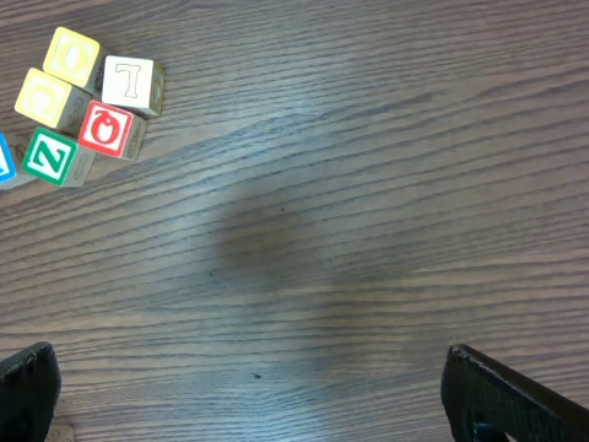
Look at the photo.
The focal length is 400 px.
- the pale block at x=133, y=87 distance from lens (cm): 25
- the pale block at x=133, y=87 est. width (cm): 4
- the yellow block at x=73, y=53 measured width (cm): 3
- spatial distance the yellow block at x=73, y=53 to the pale block at x=133, y=87 (cm): 4
